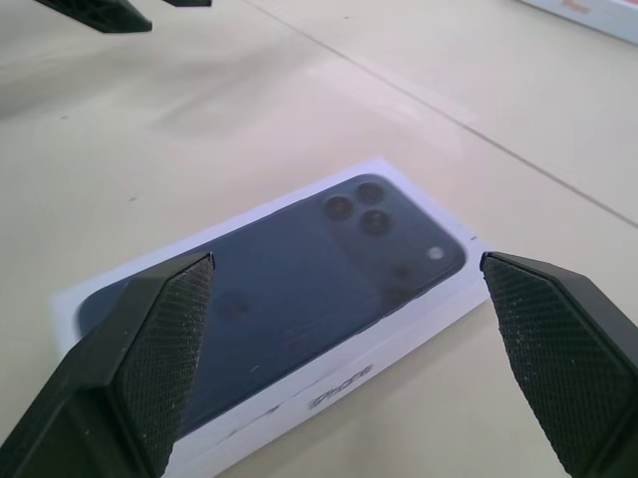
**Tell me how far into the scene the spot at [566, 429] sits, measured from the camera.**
The spot at [566, 429] sits about 2.7 inches away.

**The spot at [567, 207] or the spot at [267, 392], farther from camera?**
Probably the spot at [567, 207].

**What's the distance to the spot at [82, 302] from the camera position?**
It's roughly 6.2 inches from the lens.

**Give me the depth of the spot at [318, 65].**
Estimated at 13.3 inches.

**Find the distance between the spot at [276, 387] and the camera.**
5.2 inches or so.

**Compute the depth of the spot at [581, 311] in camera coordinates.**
Roughly 2.7 inches.

